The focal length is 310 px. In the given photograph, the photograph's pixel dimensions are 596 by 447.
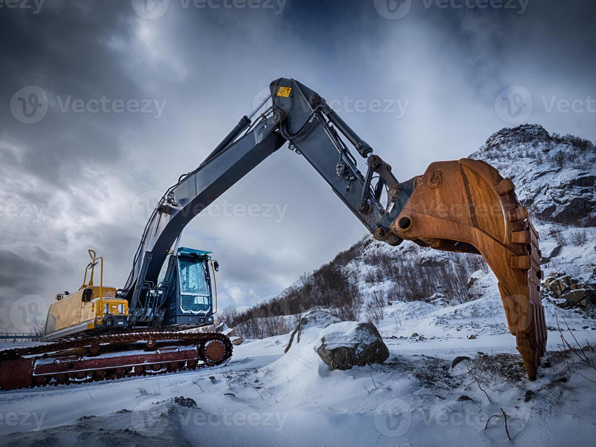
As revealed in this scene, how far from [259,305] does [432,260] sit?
52.2 feet

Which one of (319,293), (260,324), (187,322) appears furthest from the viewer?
(319,293)

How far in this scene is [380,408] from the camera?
8.35ft

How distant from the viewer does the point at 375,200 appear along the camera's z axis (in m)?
3.74

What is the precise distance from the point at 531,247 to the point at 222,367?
5640 mm

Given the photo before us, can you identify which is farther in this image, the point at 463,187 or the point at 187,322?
the point at 187,322

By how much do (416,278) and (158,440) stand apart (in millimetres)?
24930

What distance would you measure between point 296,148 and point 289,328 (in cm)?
1308

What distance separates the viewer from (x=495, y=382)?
8.74 ft

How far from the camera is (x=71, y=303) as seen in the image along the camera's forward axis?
6.77 meters

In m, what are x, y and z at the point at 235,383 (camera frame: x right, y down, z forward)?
(-0.83, 2.14, 4.14)

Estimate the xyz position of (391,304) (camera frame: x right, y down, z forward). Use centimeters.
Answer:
(583, 503, 1926)

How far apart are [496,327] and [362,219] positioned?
282 inches

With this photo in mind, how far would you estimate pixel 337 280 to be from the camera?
29.2m

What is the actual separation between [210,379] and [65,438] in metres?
3.15

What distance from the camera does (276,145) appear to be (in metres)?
5.46

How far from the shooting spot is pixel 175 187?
672 centimetres

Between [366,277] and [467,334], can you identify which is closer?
[467,334]

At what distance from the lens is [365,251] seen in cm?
4037

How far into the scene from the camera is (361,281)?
2782cm

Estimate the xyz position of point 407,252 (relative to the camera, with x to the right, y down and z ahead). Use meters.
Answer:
(11.75, 3.08, 32.82)

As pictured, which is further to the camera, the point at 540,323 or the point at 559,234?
the point at 559,234

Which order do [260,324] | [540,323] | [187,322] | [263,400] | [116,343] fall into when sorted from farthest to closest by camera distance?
[260,324], [187,322], [116,343], [263,400], [540,323]
